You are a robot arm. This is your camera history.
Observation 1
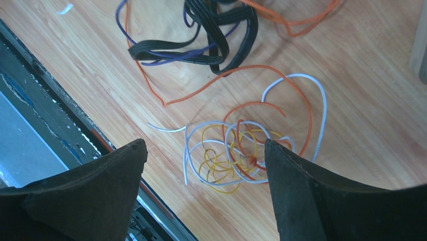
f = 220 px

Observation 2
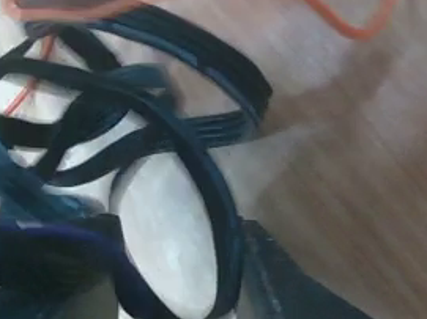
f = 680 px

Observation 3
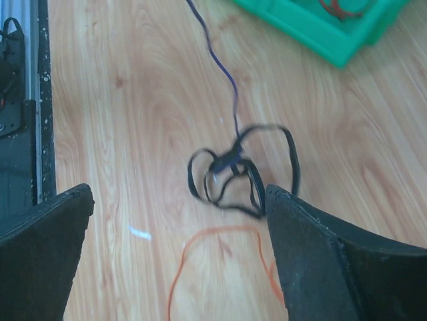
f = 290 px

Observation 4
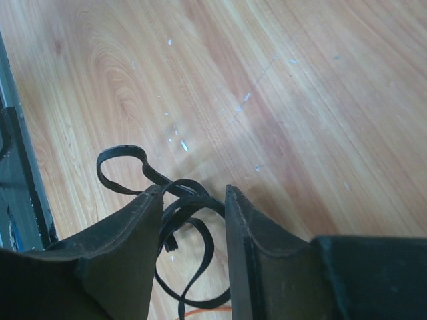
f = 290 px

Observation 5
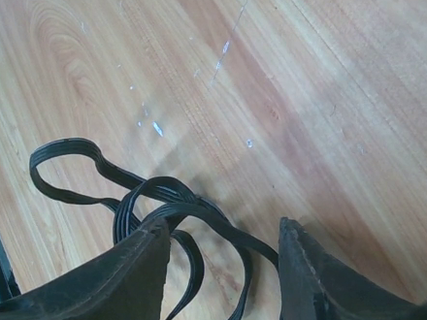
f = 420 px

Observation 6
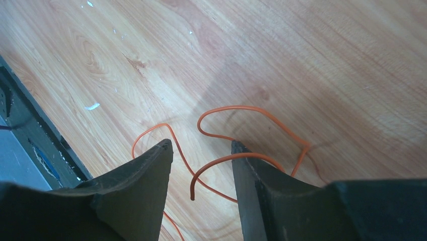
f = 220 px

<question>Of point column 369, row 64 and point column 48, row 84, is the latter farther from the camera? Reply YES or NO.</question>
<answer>YES</answer>
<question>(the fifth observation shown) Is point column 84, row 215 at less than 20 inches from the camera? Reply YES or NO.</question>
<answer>YES</answer>
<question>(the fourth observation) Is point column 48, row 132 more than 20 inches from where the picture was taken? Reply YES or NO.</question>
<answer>NO</answer>
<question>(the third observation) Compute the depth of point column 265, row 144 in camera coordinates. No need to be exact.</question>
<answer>It's about 13 inches away.</answer>
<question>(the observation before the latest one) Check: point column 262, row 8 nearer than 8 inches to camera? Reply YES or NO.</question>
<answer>YES</answer>
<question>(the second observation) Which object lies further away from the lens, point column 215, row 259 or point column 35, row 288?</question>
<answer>I'd go with point column 215, row 259.</answer>
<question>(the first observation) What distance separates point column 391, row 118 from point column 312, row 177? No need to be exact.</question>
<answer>4 inches or so.</answer>
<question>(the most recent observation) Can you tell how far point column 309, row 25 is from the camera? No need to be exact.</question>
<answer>Somewhere near 4 inches.</answer>
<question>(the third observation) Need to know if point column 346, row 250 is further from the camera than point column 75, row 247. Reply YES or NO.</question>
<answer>NO</answer>
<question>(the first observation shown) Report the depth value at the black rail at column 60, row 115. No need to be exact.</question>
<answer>That's 13 inches.</answer>
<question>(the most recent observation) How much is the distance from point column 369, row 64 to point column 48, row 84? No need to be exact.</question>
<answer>Estimated: 14 inches.</answer>
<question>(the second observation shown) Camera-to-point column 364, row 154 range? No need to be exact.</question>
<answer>Around 5 inches.</answer>
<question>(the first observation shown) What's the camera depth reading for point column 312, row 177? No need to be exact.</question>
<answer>Somewhere near 3 inches.</answer>
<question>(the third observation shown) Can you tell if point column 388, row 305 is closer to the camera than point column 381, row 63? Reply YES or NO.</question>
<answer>YES</answer>
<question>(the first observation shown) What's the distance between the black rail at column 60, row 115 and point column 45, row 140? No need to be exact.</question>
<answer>They're about 4 inches apart.</answer>
